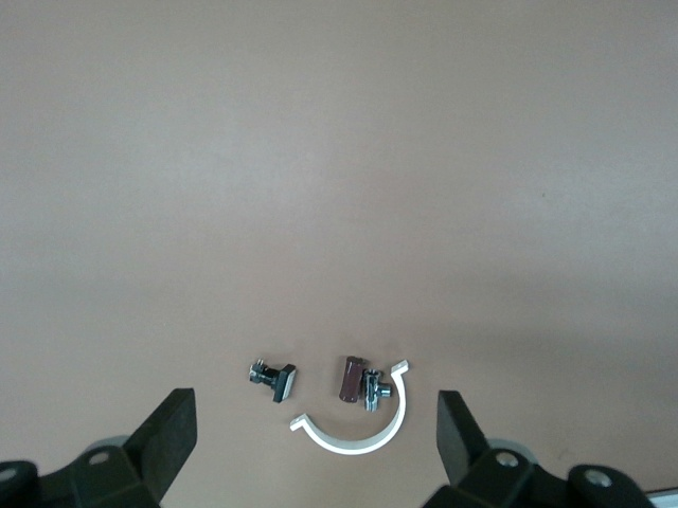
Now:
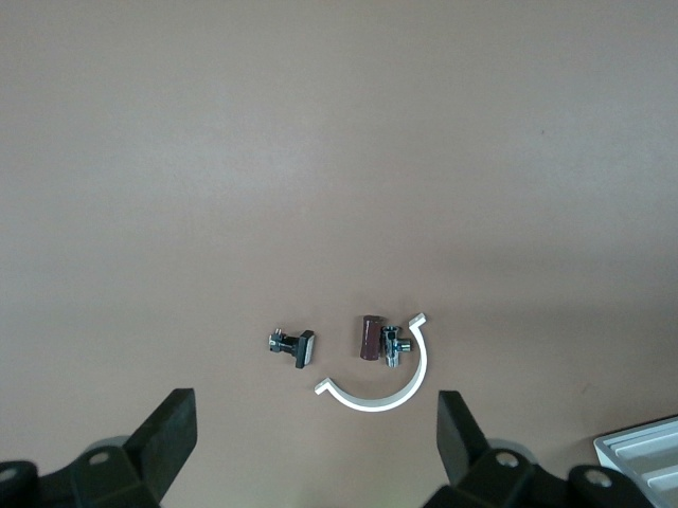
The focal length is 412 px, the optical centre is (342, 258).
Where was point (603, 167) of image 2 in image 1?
[599, 235]
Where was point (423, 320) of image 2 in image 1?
[405, 368]
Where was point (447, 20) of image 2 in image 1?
[459, 76]
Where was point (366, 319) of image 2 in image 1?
[349, 359]
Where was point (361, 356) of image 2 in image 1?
[340, 396]
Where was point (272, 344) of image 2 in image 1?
[253, 374]
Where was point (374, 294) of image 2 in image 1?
[360, 336]
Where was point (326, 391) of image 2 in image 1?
[301, 428]
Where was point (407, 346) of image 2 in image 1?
[387, 392]
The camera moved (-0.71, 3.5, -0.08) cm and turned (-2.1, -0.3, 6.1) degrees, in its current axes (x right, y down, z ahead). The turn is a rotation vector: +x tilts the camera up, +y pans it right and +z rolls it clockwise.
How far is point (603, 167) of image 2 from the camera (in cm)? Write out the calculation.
Match in image 1: (599, 235)
Lens distortion: small
Corrected for the turn = (599, 235) rotated by (2.1, 0.3, -6.1) degrees = (598, 192)
Shift in y = 192 - 167 = 25 px
Pixels from centre = 192 - 258 = -66 px
Depth = (focal length × move down - pixels from centre × move ahead) / shift = (412 × 3.5 - (-66) × (-0.08)) / 25 = (1442 - 5.28) / 25 = 1436.72 / 25 = 57.5 cm
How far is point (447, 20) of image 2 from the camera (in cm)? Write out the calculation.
Match in image 1: (459, 76)
Lens distortion: small
Corrected for the turn = (459, 76) rotated by (2.1, 0.3, -6.1) degrees = (442, 46)
Shift in y = 46 - 20 = 26 px
Pixels from centre = 46 - 258 = -212 px
Depth = (focal length × move down - pixels from centre × move ahead) / shift = (412 × 3.5 - (-212) × (-0.08)) / 26 = (1442 - 16.96) / 26 = 1425.04 / 26 = 54.8 cm
